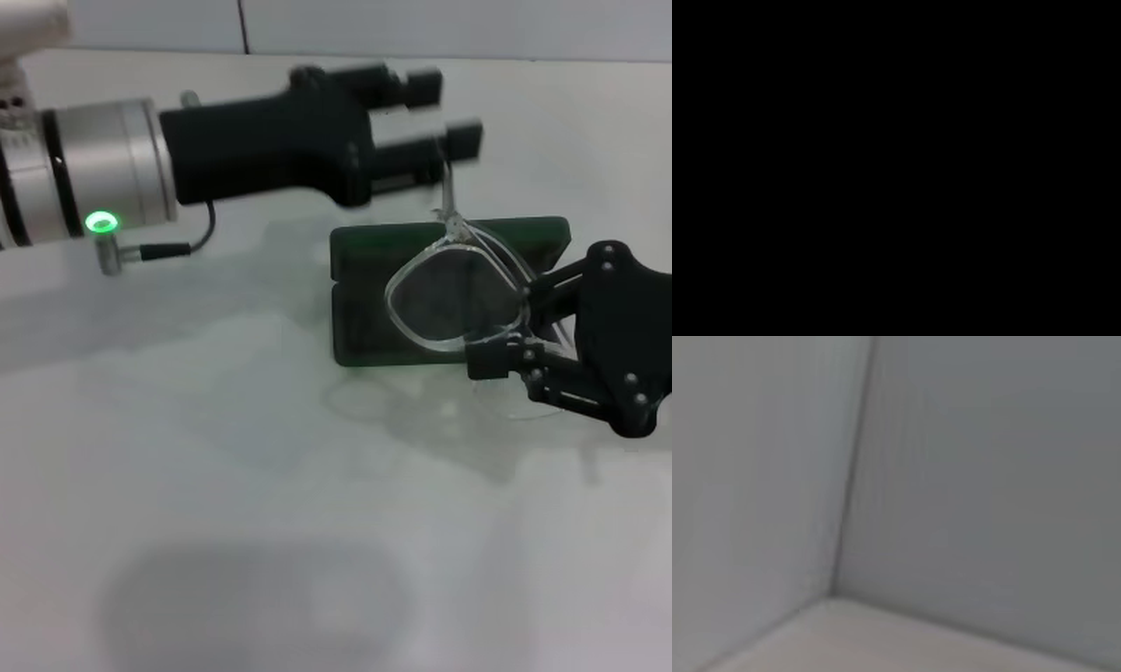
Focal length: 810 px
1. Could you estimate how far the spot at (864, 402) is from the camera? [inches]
About 32.9 inches
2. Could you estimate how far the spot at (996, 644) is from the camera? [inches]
About 32.3 inches
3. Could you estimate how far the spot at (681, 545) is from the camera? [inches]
About 22.6 inches
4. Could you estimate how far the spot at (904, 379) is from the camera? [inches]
About 32.3 inches
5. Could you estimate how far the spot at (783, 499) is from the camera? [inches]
About 28.2 inches
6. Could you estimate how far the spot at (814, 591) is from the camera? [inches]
About 33.2 inches
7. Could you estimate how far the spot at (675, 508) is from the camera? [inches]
About 21.8 inches
